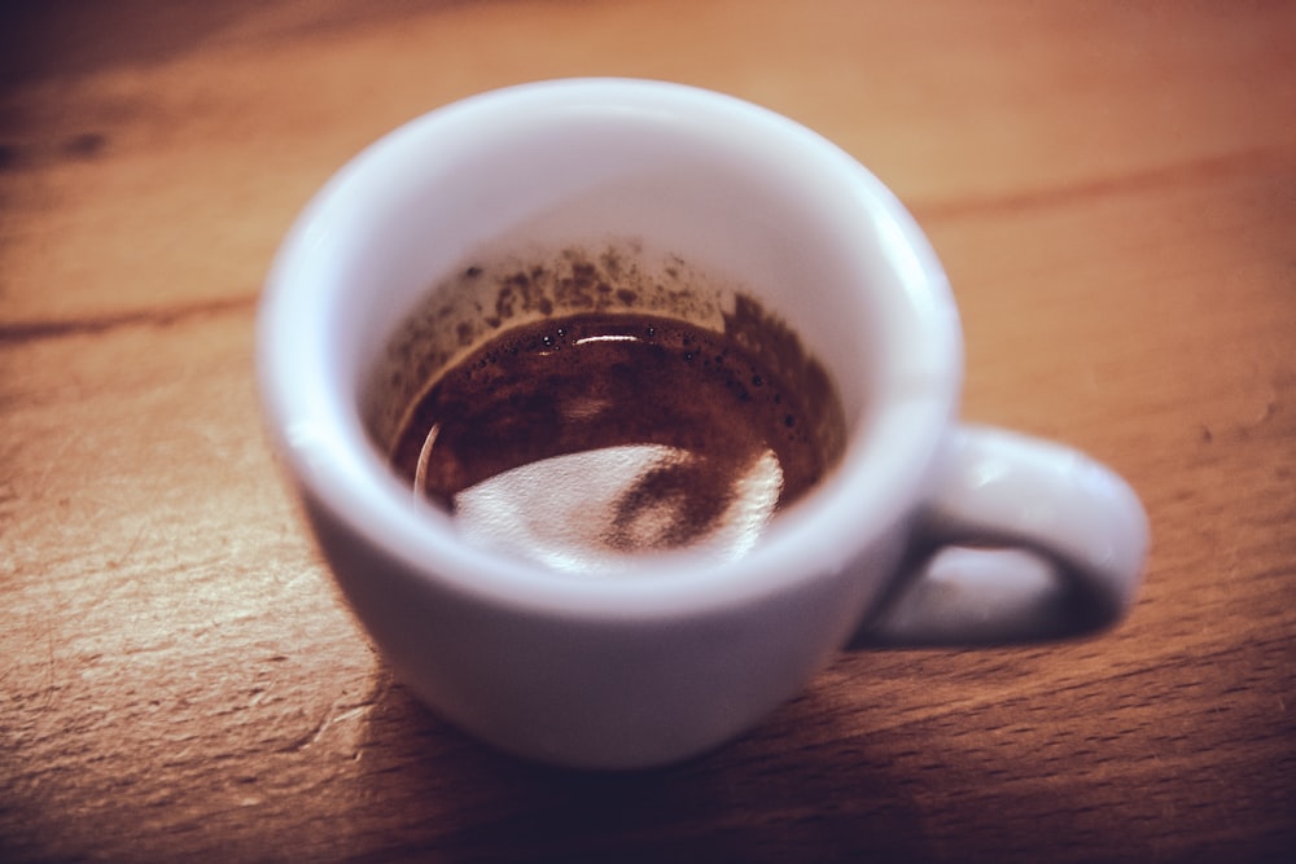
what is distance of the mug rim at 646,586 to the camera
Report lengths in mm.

Approximately 128 mm

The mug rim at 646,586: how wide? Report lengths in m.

Approximately 0.062 m

